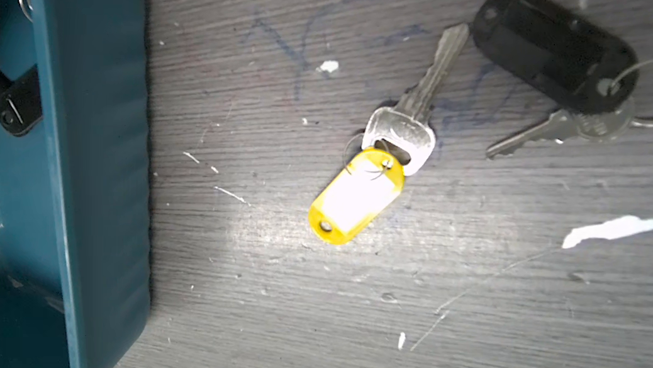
Looking at the yellow-tagged key @ 365,188, how wide is it? No need to be exact. Reply in plain English.
22 mm or so.
I want to know how far the silver key @ 399,125 is from the camera. No need to be exact. Reply in plain English.
159 mm, roughly.
